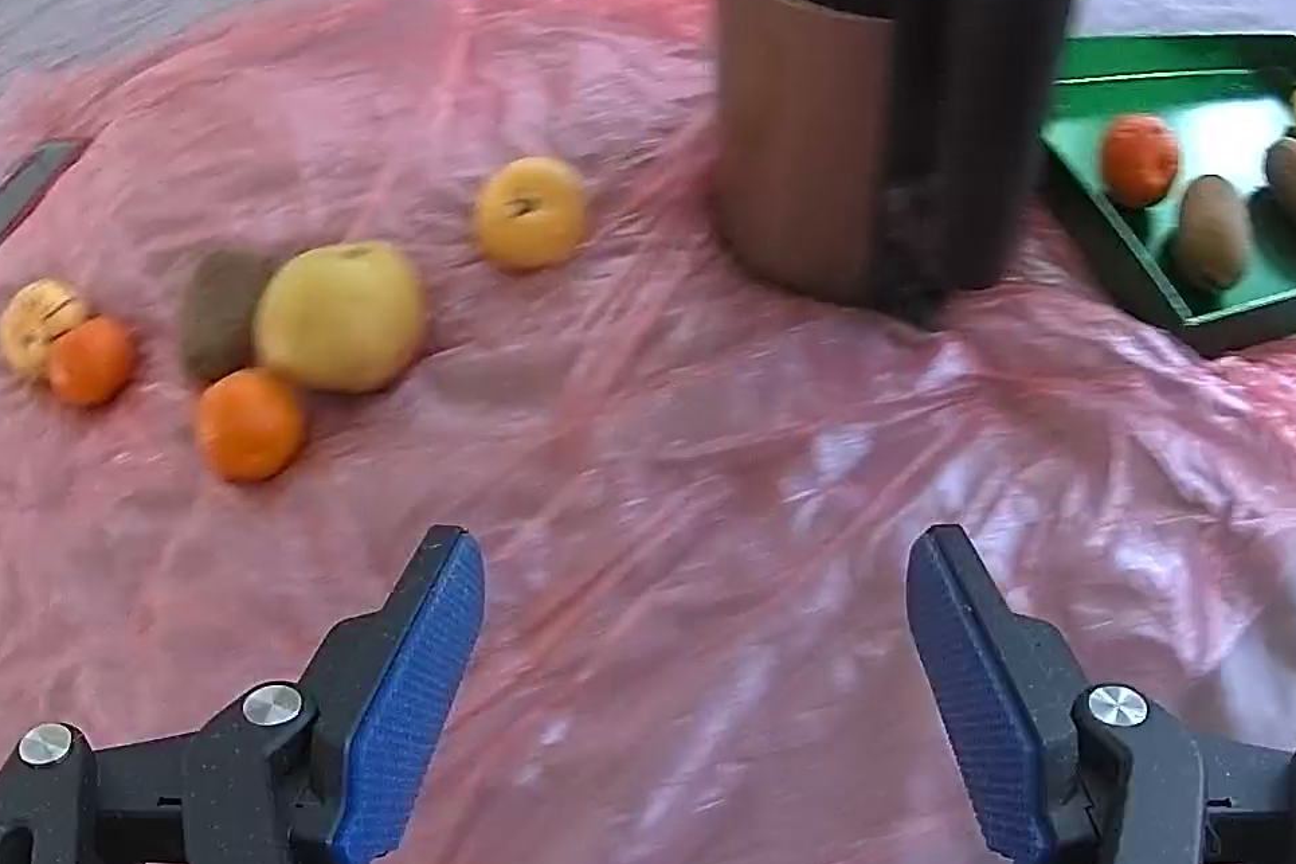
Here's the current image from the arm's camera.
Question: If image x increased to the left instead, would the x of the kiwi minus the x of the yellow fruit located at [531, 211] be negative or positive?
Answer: Positive.

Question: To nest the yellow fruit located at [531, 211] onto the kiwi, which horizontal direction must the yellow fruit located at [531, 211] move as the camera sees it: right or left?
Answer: Left.

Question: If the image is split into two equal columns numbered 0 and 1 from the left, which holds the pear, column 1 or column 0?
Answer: Column 0.

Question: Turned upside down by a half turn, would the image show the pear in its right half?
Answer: Yes.

